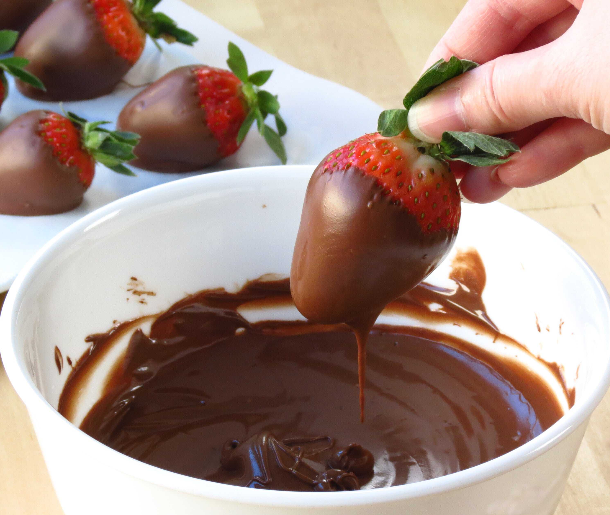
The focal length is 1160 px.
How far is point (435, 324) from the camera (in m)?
0.32
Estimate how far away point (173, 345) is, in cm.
31.4
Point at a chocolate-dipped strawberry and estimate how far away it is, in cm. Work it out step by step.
Location: (383, 215)
Endpoints: (315, 320), (476, 64)
Size in pixels = √((476 − 315)² + (320 − 64)²) = 302 px
Physical size ≈ 6.3 cm
Depth = focal length × physical size ÷ size in pixels = 1160 × 6.3 ÷ 302 = 24.2 cm
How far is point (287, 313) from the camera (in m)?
0.33
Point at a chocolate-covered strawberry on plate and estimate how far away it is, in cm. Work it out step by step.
Location: (201, 116)
Endpoints: (121, 129), (275, 96)
Size in pixels = √((275 − 121)² + (129 − 96)²) = 157 px
Physical size ≈ 5.2 cm
Depth = focal length × physical size ÷ size in pixels = 1160 × 5.2 ÷ 157 = 38.4 cm
